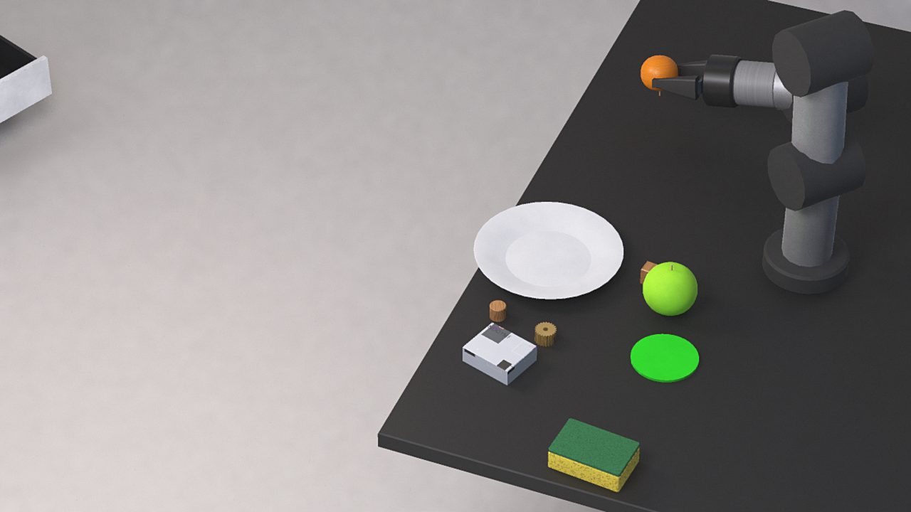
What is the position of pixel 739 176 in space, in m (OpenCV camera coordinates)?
(0.460, -0.129, 4.126)

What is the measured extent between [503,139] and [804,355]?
4.898 feet

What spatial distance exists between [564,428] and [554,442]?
33mm

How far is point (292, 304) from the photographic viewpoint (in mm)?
4801

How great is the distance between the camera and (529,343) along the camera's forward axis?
12.406ft

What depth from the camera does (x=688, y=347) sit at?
12.503 feet

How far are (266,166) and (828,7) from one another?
1312 millimetres

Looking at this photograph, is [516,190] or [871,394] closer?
[871,394]

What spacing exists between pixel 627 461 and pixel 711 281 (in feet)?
1.49

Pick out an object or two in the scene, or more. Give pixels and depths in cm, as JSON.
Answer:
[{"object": "plate", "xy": [548, 250], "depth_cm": 398.0}, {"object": "sponge", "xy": [593, 454], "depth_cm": 359.2}]

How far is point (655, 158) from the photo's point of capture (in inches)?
163.90

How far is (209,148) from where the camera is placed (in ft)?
16.93

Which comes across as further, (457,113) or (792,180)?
(457,113)

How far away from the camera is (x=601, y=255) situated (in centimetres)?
396.3

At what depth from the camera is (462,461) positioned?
364.7 centimetres

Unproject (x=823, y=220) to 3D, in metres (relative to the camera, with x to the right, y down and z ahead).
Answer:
(0.556, -0.053, 3.847)

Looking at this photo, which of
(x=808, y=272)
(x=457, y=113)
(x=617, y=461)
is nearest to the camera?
(x=617, y=461)

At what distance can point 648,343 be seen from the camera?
12.523 ft
